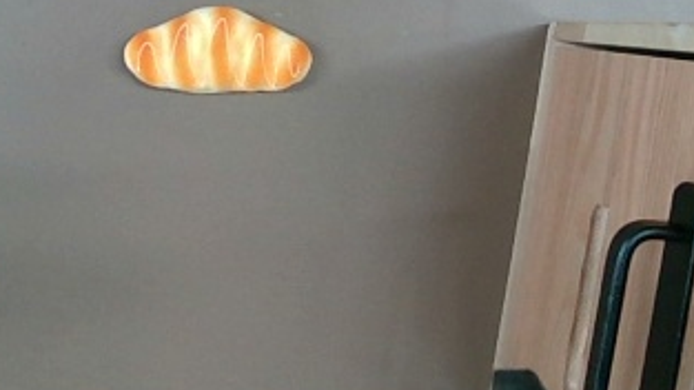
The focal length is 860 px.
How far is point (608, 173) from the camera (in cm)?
50.7
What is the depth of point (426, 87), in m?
0.658
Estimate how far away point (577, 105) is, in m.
0.575
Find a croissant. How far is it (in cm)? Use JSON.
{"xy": [218, 56], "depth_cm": 61.8}
